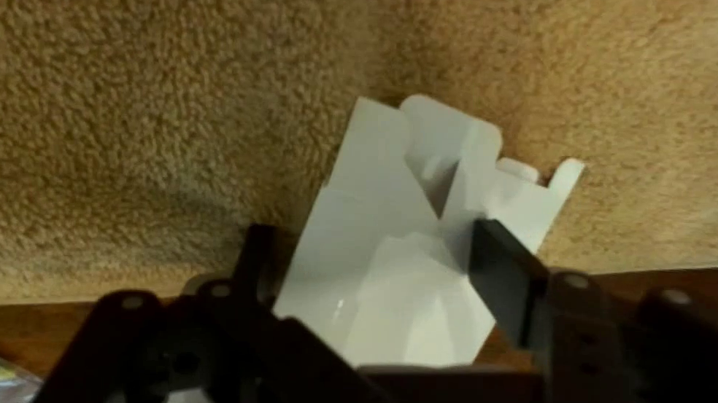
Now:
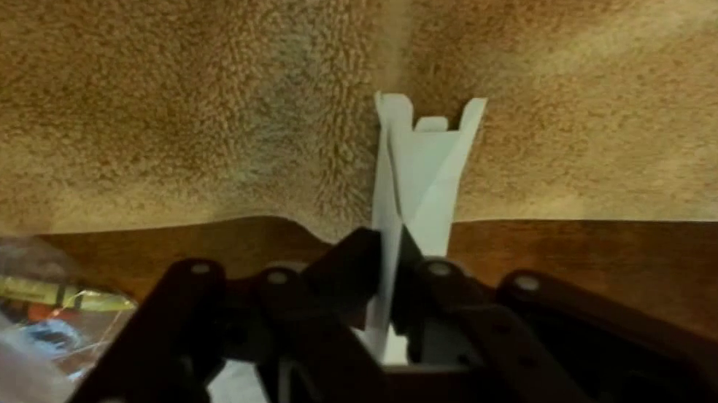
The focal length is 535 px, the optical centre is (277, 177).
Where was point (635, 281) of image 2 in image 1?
hidden
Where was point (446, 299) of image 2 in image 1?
on the gripper
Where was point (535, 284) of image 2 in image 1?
on the gripper
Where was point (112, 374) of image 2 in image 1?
on the gripper
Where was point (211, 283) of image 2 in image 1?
on the gripper
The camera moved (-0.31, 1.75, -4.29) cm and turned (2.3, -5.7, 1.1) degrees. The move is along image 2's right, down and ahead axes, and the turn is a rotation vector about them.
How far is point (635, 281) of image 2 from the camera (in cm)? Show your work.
Match in image 1: hidden, so can't triangulate
Depth ~ 25.3 cm
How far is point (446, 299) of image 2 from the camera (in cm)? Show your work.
Match in image 1: it moves with the camera, so can't triangulate
Depth ~ 11.4 cm
